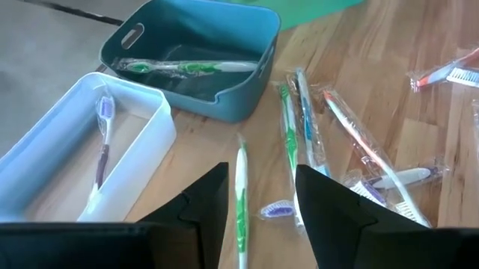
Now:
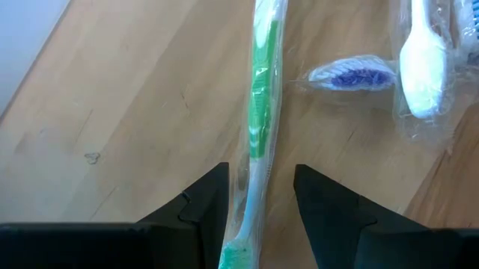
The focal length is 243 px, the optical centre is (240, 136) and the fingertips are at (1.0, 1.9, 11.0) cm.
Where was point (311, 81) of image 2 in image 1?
[261, 214]
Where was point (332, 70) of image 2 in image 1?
[268, 209]
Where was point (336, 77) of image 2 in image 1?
[270, 212]
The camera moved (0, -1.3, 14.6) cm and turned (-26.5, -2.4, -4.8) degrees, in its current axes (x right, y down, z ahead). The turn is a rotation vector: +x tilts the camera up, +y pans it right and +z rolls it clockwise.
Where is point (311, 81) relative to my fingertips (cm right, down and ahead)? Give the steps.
In image 1: (261, 214)
Lens distortion: small
Without the rotation = (261, 214) rotated by (26.5, 2.4, 4.8) degrees = (269, 101)
Shift in x = 269 - 311 = -42 px
Pixels from centre = 269 - 240 = 29 px
Depth = (focal length × move right - pixels from centre × move ahead) / shift = (243 × 0 - 29 × 14.6) / (-42) = (0 - 423.4) / (-42) = -423.4 / (-42) = 10.1 cm
Right of the camera = (x - centre x) × depth / focal length = (311 - 240) × 10.1 / 243 = 3.0 cm
Down from the camera = (y - centre y) × depth / focal length = (81 - 136) × 10.1 / 243 = -2.3 cm
From the fingertips = (right, down, depth) - fingertips = (3.0, -2.3, 10.1) - (1.0, 1.9, 11.0) = (2.0, -4.2, -0.9) cm
If I closed now, would that point be between the fingertips? no
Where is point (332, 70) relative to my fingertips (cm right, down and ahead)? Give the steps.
In image 1: (268, 209)
Lens distortion: small
Without the rotation = (268, 209) rotated by (26.5, 2.4, 4.8) degrees = (276, 97)
Shift in x = 276 - 332 = -56 px
Pixels from centre = 276 - 240 = 36 px
Depth = (focal length × move right - pixels from centre × move ahead) / shift = (243 × 0 - 36 × 14.6) / (-56) = (0 - 525.6) / (-56) = -525.6 / (-56) = 9.4 cm
Right of the camera = (x - centre x) × depth / focal length = (332 - 240) × 9.4 / 243 = 3.6 cm
Down from the camera = (y - centre y) × depth / focal length = (70 - 136) × 9.4 / 243 = -2.6 cm
From the fingertips = (right, down, depth) - fingertips = (3.6, -2.6, 9.4) - (1.0, 1.9, 11.0) = (2.6, -4.5, -1.6) cm
If I closed now, would that point be between the fingertips? no
